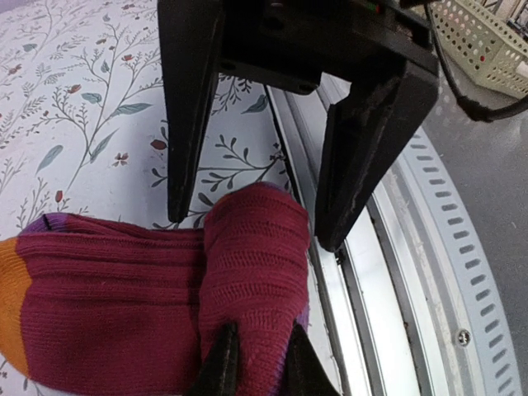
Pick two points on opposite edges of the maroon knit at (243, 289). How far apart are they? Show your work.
Real span: about 3.7 cm
Edge pixels: (201, 288), (307, 292)
Span in pixels = sqrt((307 - 201)^2 + (292 - 288)^2) = 106 px
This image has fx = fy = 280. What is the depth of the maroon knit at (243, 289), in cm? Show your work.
Depth = focal length * real span / span in pixels = 280 * 3.7 / 106 = 9.8 cm
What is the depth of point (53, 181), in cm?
14.0
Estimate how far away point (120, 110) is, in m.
0.18
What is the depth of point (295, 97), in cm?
20.5
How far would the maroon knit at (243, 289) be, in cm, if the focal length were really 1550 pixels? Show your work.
Depth = focal length * real span / span in pixels = 1550 * 3.7 / 106 = 54.1 cm
